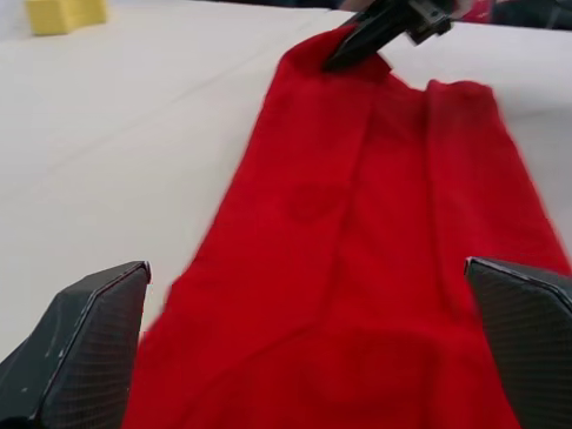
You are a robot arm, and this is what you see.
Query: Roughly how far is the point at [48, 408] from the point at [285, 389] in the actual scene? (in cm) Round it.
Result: 12
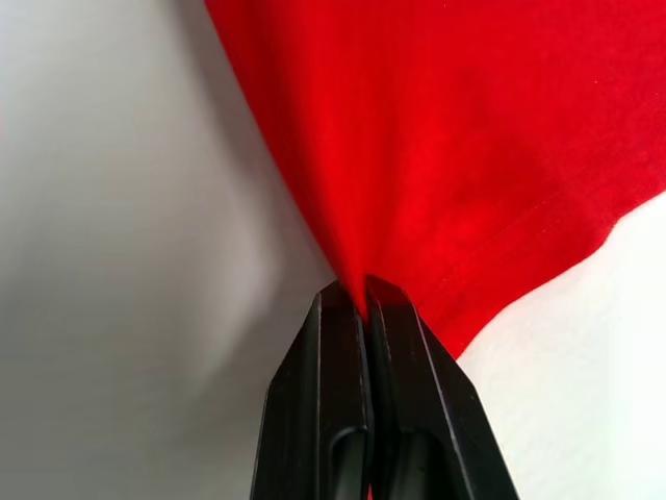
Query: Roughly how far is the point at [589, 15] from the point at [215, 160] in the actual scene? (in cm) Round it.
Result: 12
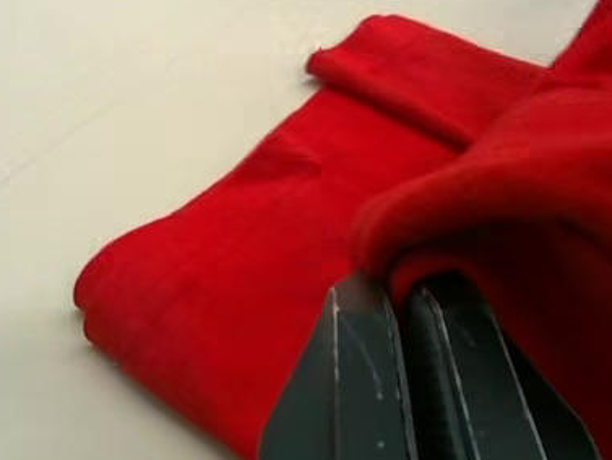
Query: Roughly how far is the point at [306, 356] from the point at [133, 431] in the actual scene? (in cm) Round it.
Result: 10
